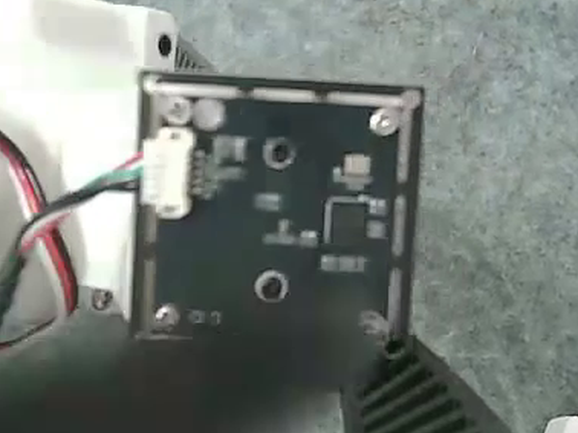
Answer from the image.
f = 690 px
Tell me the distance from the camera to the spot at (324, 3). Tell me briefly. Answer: 26.8 cm.
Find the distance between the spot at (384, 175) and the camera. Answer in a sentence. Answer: It's roughly 11.1 cm from the lens.
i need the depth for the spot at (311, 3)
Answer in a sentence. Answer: The depth is 26.8 cm.
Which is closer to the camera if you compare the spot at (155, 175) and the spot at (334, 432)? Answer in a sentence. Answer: Pretty sure it's the spot at (155, 175).
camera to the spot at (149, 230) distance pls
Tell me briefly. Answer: Close to 11.1 cm.
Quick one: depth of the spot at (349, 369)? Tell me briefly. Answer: Around 11.2 cm.
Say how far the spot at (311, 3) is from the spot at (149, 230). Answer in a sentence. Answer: I get 18.2 cm.
